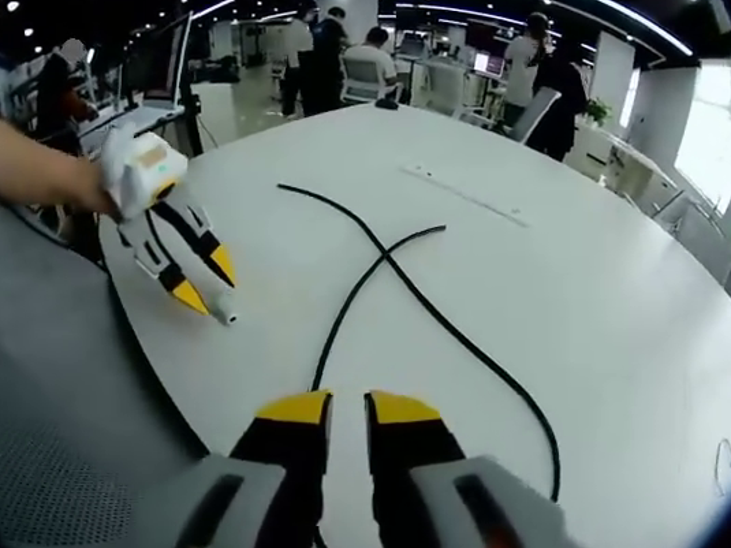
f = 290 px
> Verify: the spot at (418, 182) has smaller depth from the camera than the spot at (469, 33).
Yes
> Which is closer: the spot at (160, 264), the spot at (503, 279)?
The spot at (160, 264)
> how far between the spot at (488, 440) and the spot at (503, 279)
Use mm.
Approximately 223 mm
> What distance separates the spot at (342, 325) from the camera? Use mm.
Approximately 302 mm
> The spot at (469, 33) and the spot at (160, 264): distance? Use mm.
Approximately 3274 mm
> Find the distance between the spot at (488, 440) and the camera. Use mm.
Approximately 219 mm
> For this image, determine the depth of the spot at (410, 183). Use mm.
Approximately 536 mm
